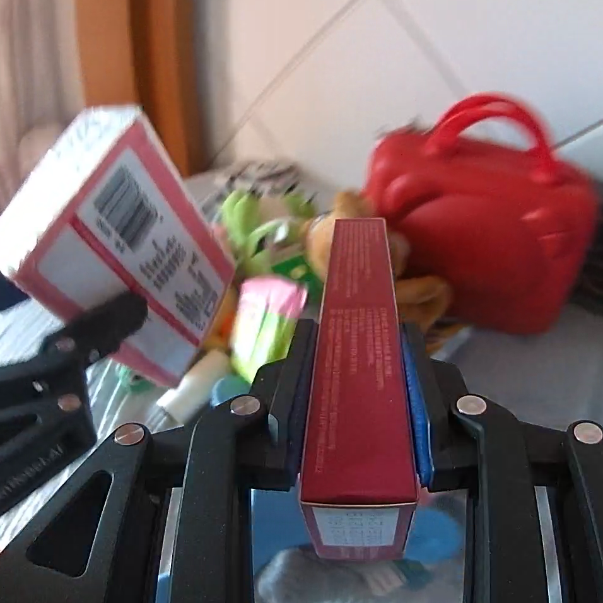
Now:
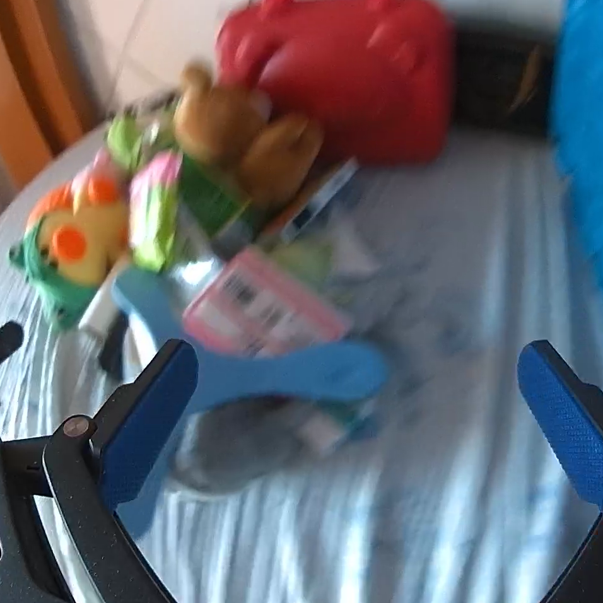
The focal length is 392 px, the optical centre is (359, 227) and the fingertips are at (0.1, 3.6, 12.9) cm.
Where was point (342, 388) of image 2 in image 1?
[418, 552]
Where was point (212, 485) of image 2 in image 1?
out of view
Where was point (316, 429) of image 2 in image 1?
[383, 575]
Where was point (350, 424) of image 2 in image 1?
[408, 572]
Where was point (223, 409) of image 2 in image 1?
[308, 553]
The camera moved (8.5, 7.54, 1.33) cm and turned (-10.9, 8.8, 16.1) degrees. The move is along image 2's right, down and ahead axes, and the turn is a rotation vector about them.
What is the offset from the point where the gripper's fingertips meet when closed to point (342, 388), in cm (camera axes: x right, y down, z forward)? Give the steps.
In image 1: (418, 552)
Lens distortion: too large to triangulate
Estimated depth ≈ 26.8 cm
Right of the camera ≈ -1.3 cm
Down from the camera ≈ 11.7 cm
From the fingertips = (right, down, depth) - fingertips = (-1.3, 11.7, 26.8) - (0.1, 3.6, 12.9) = (-1.4, 8.1, 13.9) cm
If I closed now, would that point be between the fingertips? no
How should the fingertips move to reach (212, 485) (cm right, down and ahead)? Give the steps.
In image 1: out of view, so can't triangulate
Estimated depth ≈ 21.1 cm
Right of the camera ≈ -10.1 cm
Down from the camera ≈ 17.6 cm
From the fingertips = (right, down, depth) - fingertips = (-10.1, 17.6, 21.1) - (0.1, 3.6, 12.9) = (-10.2, 14.0, 8.2) cm
If I closed now, would that point be between the fingertips? no
